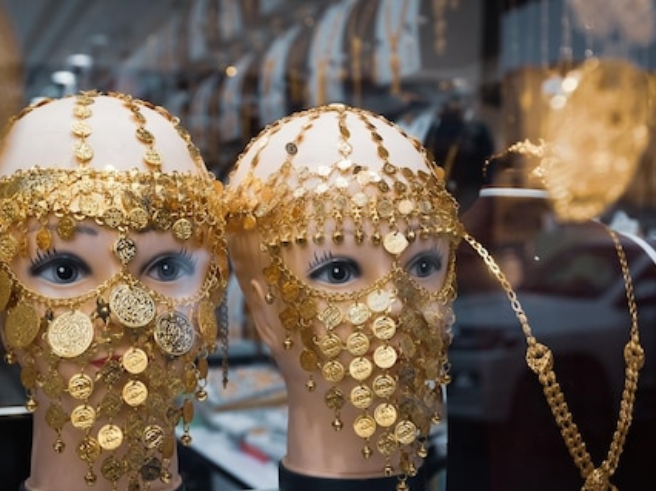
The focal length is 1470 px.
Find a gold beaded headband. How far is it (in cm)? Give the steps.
Position in the image: (338, 188)
Edges: (230, 179), (455, 200)
Size in the image = √((455 - 230)² + (200 - 179)²) = 226 px
Physical size ≈ 18.6 cm
Depth = focal length · physical size / size in the image = 1470 · 18.6 / 226 = 121.0 cm
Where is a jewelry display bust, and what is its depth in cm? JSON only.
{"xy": [102, 311], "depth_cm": 111.0}
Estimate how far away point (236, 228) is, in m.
1.250
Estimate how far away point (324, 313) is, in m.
1.205
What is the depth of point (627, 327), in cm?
133.8
